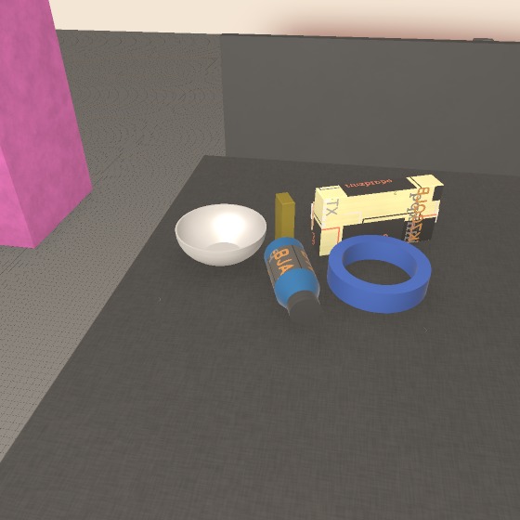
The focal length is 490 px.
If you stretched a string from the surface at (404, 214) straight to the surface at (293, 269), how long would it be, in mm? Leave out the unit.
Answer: 166
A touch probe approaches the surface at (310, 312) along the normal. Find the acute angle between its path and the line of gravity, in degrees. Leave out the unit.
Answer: 90
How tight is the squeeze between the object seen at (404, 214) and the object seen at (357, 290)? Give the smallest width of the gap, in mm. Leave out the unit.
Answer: 4
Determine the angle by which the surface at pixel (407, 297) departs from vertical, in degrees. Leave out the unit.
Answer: 0
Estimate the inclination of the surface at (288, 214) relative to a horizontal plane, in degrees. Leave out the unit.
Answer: 90
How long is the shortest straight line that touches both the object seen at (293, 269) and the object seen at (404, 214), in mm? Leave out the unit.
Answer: 30
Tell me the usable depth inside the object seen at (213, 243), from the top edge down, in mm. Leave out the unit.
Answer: 36
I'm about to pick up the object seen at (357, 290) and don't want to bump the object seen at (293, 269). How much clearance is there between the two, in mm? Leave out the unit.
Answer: 19
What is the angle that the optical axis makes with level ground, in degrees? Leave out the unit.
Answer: 36
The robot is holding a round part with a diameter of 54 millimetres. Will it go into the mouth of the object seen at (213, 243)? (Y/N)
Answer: Y
